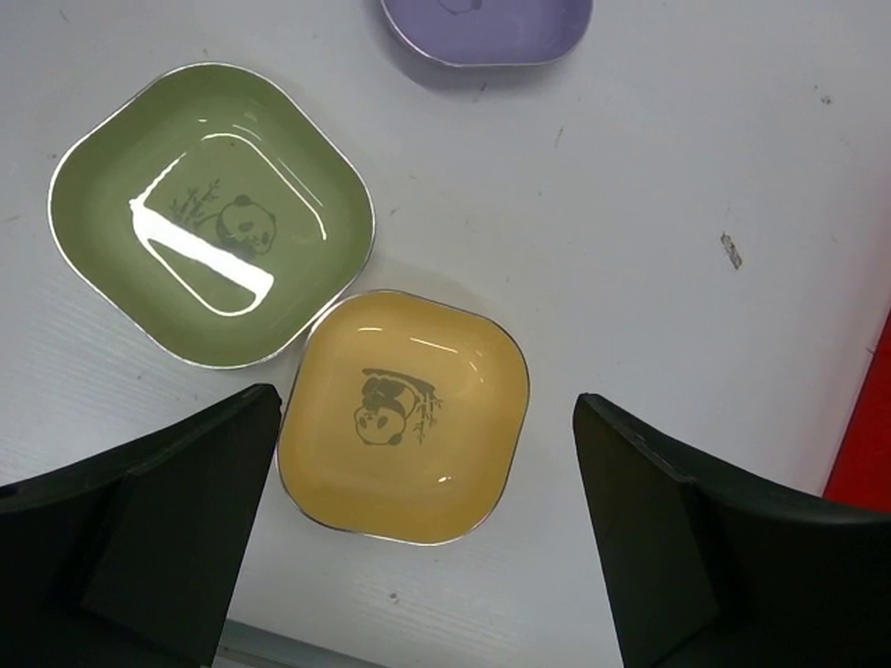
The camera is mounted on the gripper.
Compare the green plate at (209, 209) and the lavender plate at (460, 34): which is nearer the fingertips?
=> The green plate.
